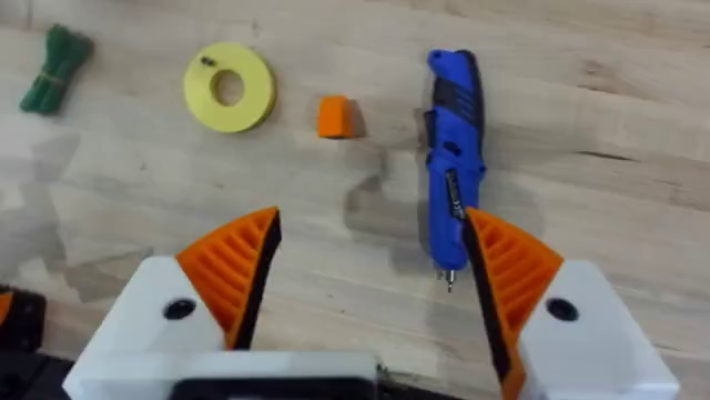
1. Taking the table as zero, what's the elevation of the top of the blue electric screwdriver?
1.7 inches.
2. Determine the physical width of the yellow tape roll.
3.6 inches.
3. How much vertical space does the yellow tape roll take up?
0.9 inches.
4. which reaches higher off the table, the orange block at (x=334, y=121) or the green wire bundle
The orange block.
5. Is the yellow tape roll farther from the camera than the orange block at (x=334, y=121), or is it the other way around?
The yellow tape roll.
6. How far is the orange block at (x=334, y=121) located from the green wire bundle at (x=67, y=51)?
11.8 inches.
